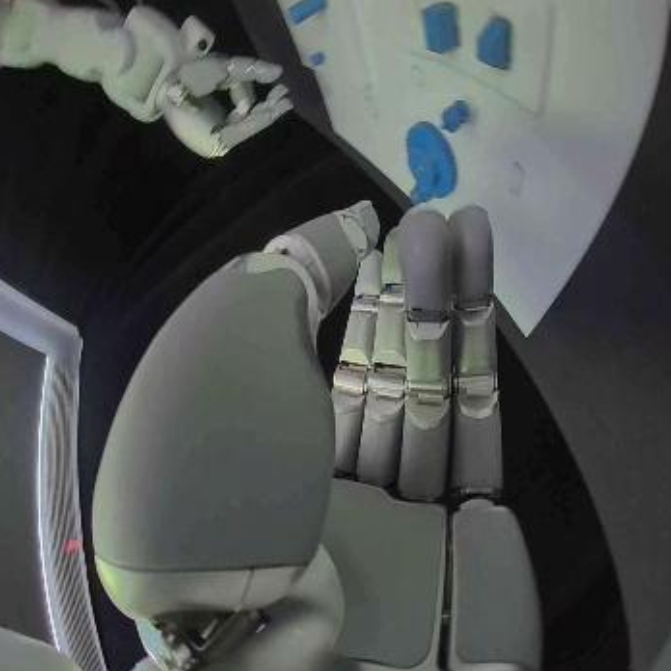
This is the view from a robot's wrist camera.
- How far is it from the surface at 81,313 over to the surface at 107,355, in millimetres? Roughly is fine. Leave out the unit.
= 556
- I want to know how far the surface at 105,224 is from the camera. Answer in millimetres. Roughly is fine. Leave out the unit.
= 954
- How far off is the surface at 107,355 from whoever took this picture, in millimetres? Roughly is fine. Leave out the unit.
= 987
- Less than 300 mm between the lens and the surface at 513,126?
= yes
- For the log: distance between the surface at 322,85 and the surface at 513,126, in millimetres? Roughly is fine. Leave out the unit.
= 315
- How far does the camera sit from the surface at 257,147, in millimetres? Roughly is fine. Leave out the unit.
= 933
